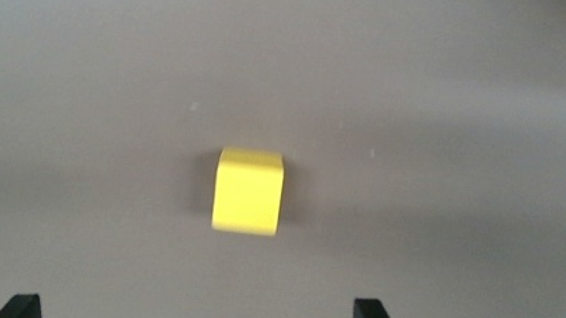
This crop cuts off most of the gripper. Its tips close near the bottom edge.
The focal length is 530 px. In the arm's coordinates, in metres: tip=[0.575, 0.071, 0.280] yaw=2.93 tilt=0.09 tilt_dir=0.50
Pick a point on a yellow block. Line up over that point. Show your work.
Yellow block: pixel (248, 174)
Going straight down, the gripper lands at: (243, 132)
Gap right in the picture ≈ 0.006 m
Gap up in the picture ≈ -0.022 m
Picture right, in the arm's axes = (cos(yaw), sin(yaw)) = (cos(2.93), sin(2.93)) = (-0.978, 0.210)
Picture up, in the arm's axes = (-sin(yaw), cos(yaw)) = (-0.210, -0.978)
Move = gap right × picture right + gap up × picture up = 0.006 × (-0.978, 0.210) + (-0.022) × (-0.210, -0.978) = (-0.001, 0.023) m
Goal = tip + move = (0.575, 0.071) + (-0.001, 0.023) = (0.574, 0.094) m
Distance to move = √((-0.001)² + 0.023²) = 0.023 m
Lined up to begin with (within 0.02 m)? 0.023 ≥ 0.02, so no
